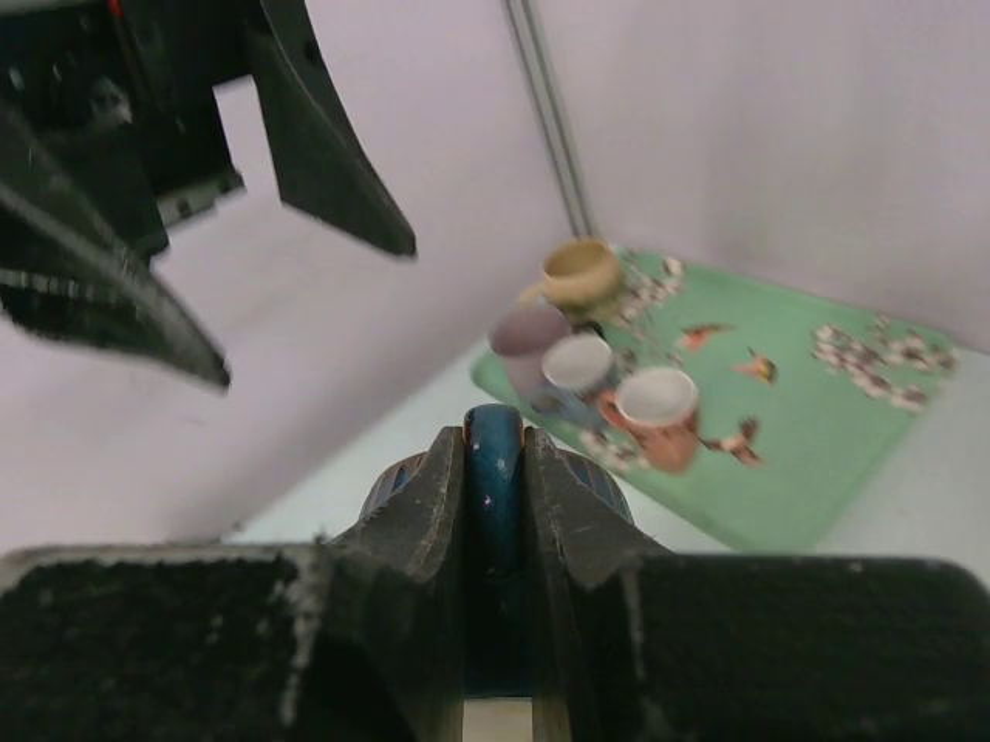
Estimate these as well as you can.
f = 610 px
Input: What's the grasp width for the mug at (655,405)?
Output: Roughly 89 millimeters.
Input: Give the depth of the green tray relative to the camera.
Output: Roughly 582 millimeters.
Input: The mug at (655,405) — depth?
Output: Roughly 546 millimeters.
